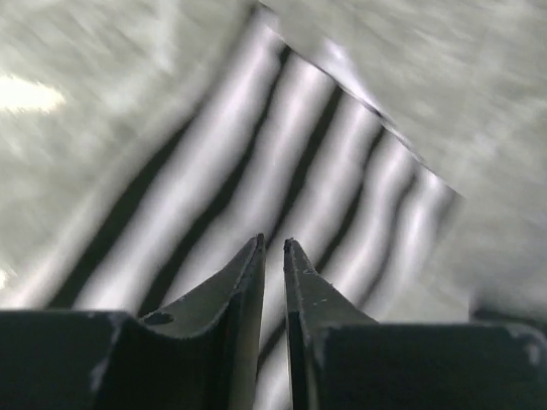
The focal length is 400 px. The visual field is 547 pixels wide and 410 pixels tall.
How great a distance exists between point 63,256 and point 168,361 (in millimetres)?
186

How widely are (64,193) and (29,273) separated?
43 mm

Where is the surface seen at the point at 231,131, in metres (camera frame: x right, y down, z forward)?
(-0.025, -0.043, 0.232)

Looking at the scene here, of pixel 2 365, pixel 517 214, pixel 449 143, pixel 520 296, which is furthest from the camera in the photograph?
pixel 520 296

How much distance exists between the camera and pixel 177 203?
0.226m

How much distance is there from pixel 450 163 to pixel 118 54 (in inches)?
9.93

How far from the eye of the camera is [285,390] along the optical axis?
281 mm

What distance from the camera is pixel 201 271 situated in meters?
0.239

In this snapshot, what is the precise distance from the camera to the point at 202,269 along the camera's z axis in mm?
239

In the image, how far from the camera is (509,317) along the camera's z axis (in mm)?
223

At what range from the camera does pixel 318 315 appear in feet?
0.257

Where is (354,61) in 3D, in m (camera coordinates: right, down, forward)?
(0.054, -0.095, 0.259)

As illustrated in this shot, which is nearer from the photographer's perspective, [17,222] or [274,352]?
[17,222]

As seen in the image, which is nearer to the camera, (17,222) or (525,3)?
(17,222)

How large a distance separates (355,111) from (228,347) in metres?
0.218

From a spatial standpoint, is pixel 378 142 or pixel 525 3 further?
pixel 525 3

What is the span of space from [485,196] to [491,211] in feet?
0.055

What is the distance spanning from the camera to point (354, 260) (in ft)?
0.940

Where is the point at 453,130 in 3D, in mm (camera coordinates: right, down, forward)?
(144, -60, 308)

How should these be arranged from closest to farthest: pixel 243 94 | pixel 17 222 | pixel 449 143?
pixel 17 222
pixel 243 94
pixel 449 143

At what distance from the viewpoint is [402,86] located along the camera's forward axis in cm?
27.8

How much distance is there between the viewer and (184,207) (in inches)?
8.98

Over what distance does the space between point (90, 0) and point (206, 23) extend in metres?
0.057
